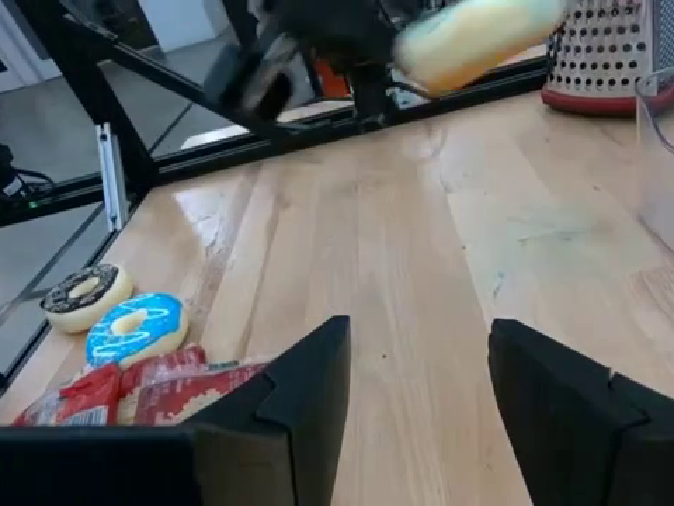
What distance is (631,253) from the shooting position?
324mm

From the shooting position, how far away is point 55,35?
58.1 cm

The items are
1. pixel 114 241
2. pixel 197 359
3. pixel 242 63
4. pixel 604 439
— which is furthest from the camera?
pixel 114 241

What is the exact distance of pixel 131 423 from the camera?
311 millimetres

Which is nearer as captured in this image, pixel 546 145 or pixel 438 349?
pixel 438 349

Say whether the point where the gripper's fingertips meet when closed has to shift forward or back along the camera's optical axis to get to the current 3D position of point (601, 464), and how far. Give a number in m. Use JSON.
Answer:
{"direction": "back", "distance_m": 0.049}

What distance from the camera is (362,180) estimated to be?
0.54m

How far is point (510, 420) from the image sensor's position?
90 millimetres

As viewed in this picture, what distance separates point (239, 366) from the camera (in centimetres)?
34.4

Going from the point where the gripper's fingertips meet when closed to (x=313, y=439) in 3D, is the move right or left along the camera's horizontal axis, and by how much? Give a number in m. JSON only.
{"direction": "left", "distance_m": 0.023}

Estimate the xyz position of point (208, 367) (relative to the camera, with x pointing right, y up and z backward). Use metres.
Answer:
(-0.094, -0.085, -0.345)

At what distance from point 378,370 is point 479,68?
7.96 inches

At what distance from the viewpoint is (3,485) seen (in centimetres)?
3.9

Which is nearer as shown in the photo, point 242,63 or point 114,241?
point 242,63

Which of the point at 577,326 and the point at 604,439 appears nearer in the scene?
the point at 604,439

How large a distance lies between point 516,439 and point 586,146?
454 millimetres

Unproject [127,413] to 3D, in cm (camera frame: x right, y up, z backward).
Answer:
(-14.1, -10.9, -31.7)

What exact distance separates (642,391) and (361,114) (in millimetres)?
605

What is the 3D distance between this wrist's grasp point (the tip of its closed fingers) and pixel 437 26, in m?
0.17

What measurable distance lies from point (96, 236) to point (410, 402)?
513 mm

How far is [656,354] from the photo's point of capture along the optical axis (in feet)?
0.84

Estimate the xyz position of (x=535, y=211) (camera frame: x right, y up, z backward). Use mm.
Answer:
(180, 37, -397)

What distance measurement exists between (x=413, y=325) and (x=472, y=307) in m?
0.05

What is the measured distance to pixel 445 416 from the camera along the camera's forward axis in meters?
0.27

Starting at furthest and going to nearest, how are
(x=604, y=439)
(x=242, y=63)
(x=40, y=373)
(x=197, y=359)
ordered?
(x=40, y=373)
(x=197, y=359)
(x=242, y=63)
(x=604, y=439)

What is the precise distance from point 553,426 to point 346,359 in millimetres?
41

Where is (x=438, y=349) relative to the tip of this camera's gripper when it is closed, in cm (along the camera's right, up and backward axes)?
(5.2, -4.8, -20.5)
